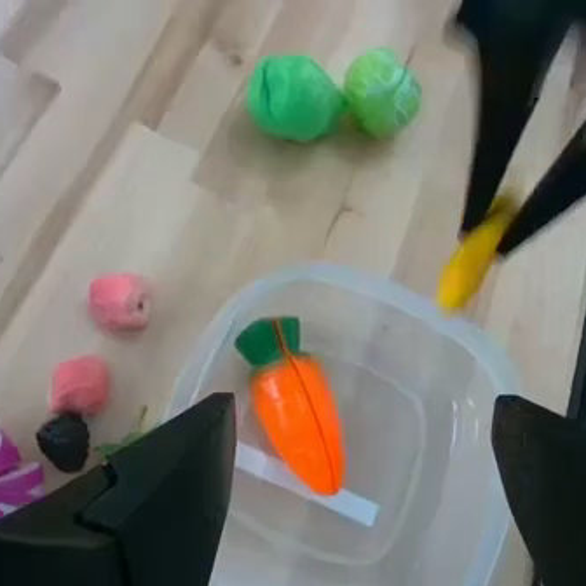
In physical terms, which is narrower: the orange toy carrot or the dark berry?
The dark berry.
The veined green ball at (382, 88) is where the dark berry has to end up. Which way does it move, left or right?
Right.
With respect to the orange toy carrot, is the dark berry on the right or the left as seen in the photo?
Left.
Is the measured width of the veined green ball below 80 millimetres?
Yes.
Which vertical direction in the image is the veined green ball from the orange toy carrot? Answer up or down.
Up.
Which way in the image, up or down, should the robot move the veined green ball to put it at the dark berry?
Down.
